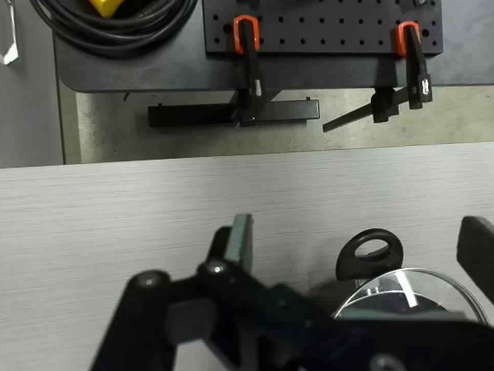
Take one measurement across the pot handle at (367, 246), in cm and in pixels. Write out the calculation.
Physical size ~ 6.3 cm
Edges: (366, 229), (370, 279)
Size in the image = sqrt((370 - 366)**2 + (279 - 229)**2) = 50 px
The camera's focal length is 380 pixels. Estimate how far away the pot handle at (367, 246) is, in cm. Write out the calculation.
Distance = focal length * physical size / size in the image = 380 * 6.3 / 50 = 47.9 cm
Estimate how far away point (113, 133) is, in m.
1.32
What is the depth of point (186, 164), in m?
0.51
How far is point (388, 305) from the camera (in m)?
0.45
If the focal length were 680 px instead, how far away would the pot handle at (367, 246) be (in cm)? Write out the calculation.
Distance = focal length * physical size / size in the image = 680 * 6.3 / 50 = 85.7 cm
